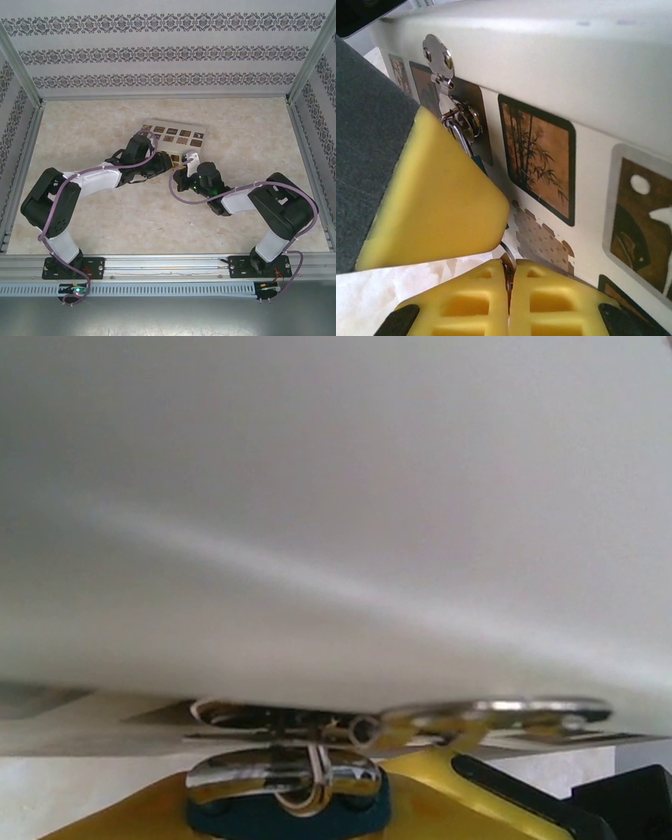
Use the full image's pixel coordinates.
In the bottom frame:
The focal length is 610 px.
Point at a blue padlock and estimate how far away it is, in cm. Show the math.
Location: (265, 820)
Edges: (189, 792), (390, 792)
Size in the image = 390 − 189 = 201 px
Actual size ≈ 2.6 cm
Depth = focal length × actual size ÷ size in the image = 610 × 2.6 ÷ 201 = 7.9 cm
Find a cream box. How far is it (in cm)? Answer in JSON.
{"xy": [265, 445], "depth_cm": 4.2}
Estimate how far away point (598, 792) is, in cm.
14.8
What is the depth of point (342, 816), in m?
0.075
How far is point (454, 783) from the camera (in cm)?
11.8
